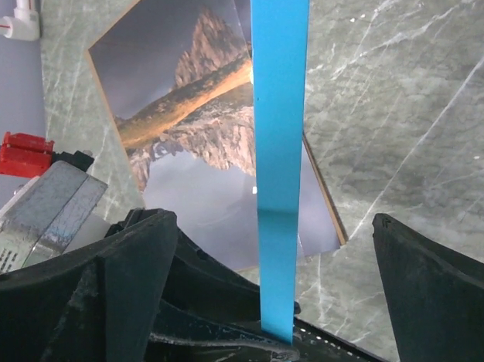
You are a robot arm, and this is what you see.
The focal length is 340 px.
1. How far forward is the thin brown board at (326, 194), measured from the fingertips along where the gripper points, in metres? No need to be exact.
Approximately 0.15 metres.
